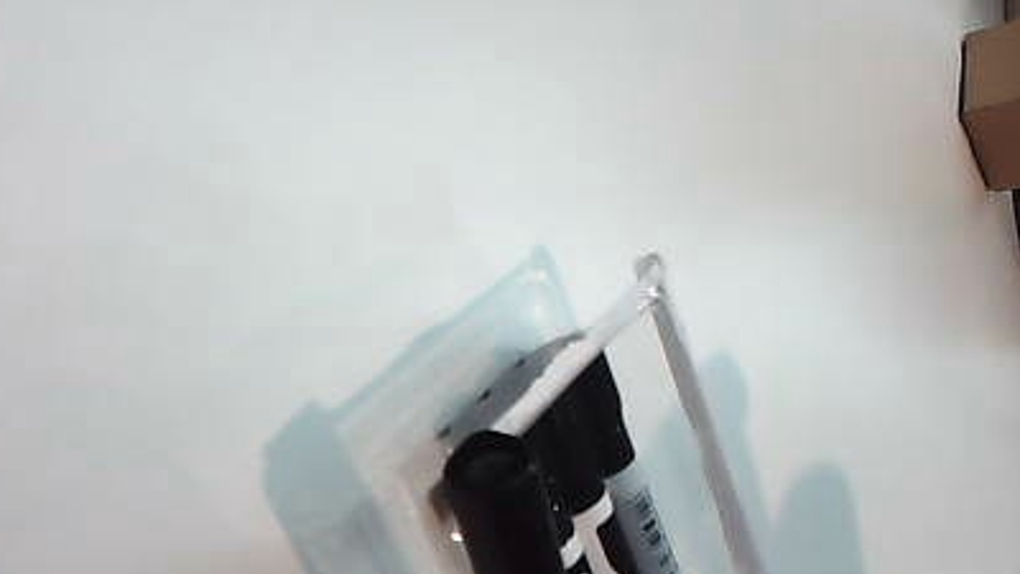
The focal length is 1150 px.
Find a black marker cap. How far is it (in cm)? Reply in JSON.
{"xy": [495, 485], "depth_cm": 17.9}
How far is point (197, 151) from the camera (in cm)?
19.5
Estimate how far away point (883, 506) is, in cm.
45.0
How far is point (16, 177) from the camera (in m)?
0.17
